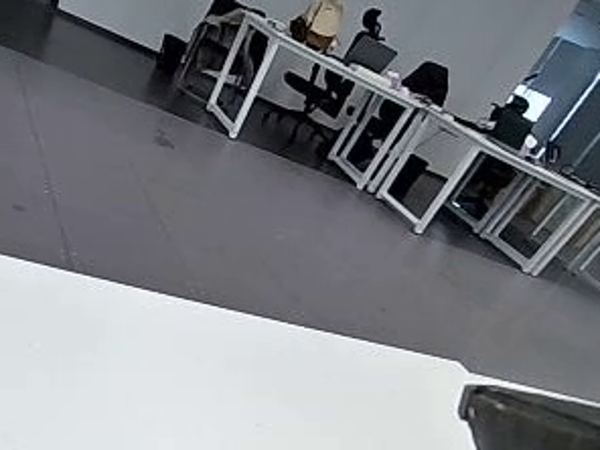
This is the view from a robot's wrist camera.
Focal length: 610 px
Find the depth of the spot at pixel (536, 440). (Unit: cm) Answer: 8.3 cm.
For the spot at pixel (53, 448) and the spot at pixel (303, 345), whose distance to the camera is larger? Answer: The spot at pixel (303, 345).
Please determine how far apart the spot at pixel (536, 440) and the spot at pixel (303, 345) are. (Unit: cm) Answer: 40.2 cm.
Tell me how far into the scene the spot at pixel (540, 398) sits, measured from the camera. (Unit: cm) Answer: 8.9 cm.
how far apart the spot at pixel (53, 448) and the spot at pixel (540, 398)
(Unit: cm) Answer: 22.3 cm.
